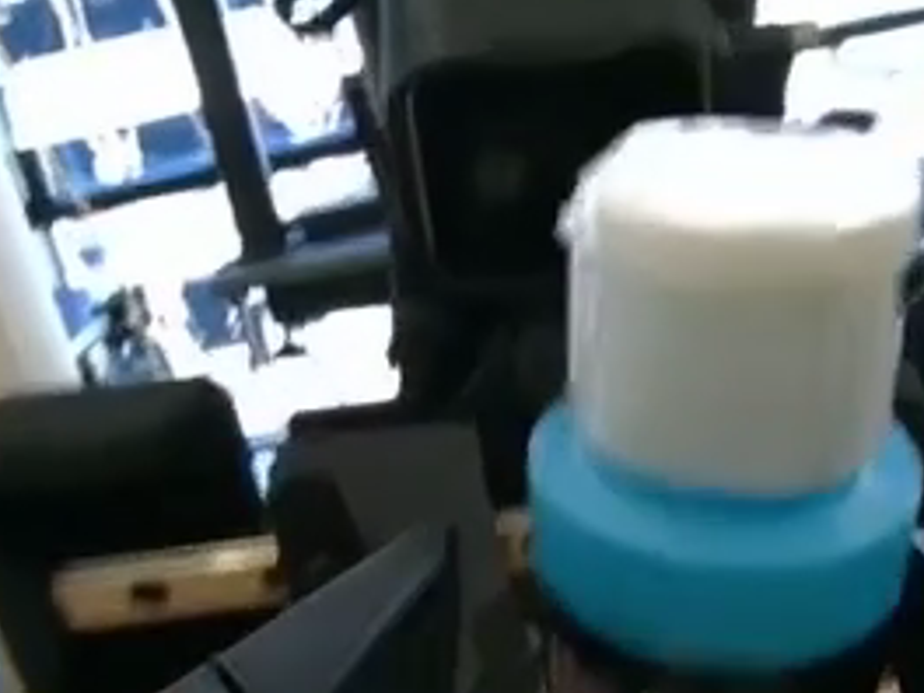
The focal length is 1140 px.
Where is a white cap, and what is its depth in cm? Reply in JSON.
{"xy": [740, 222], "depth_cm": 7.7}
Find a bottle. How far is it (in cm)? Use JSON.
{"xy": [722, 467], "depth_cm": 8.3}
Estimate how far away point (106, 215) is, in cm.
313.2
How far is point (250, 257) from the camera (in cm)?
109.0
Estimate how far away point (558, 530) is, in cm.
9.1
